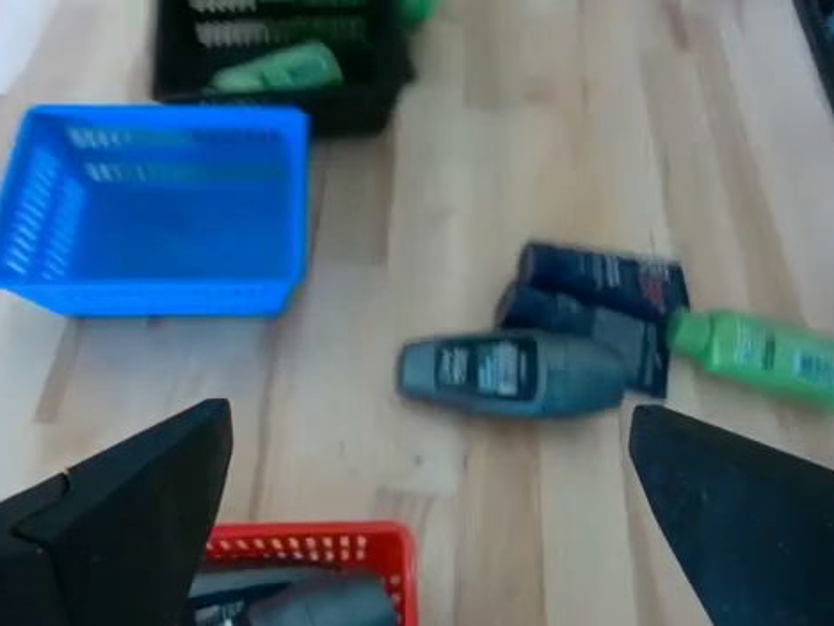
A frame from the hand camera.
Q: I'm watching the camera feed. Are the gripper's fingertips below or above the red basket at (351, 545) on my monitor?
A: above
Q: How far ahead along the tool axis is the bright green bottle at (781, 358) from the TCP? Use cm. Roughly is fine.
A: 19cm
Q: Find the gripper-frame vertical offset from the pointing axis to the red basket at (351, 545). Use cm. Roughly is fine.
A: down 11cm
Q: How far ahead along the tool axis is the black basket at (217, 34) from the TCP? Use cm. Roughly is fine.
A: 35cm
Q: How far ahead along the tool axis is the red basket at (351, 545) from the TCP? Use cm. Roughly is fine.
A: 10cm
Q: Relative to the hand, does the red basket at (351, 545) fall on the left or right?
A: left
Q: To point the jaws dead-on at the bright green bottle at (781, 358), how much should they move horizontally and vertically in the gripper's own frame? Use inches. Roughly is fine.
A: right 8in; down 3in
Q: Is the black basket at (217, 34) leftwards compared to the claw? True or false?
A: true
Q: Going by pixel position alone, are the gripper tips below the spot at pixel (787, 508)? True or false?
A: false
